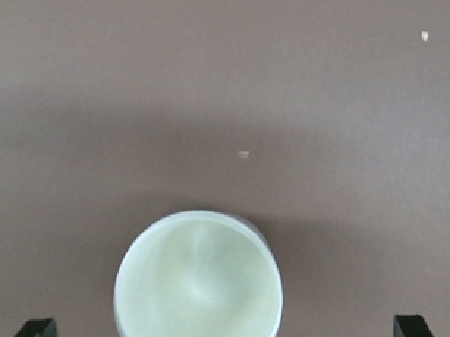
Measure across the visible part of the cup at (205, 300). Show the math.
Physical span ≈ 9.4 cm
Edge pixels: (115, 300), (282, 300)
Span in pixels = 282 − 115 = 167 px
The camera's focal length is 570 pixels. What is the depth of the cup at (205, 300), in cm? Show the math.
Depth = focal length × physical span / span in pixels = 570 × 9.4 / 167 = 32.1 cm
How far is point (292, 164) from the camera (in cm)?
33.3
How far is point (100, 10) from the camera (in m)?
0.345
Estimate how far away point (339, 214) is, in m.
0.330
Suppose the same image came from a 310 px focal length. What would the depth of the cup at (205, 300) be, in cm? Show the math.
Depth = focal length × physical span / span in pixels = 310 × 9.4 / 167 = 17.4 cm
